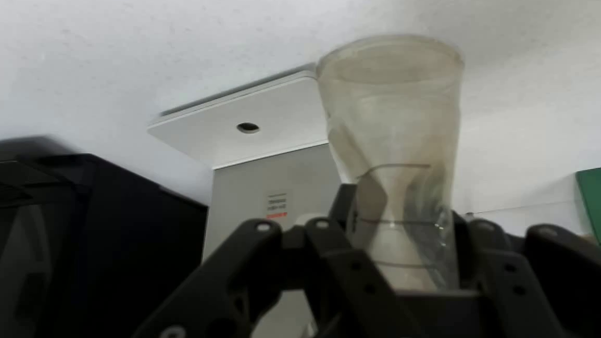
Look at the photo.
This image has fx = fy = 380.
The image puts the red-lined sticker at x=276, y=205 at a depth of three hundred eighty-three millimetres.
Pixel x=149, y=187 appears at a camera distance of five hundred forty millimetres.
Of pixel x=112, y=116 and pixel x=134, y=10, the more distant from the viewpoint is pixel x=112, y=116.
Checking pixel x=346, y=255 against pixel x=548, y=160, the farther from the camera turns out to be pixel x=548, y=160.
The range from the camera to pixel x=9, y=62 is three hundred twenty-two millimetres.
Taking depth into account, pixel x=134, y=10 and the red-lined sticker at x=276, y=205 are two hundred seven millimetres apart.
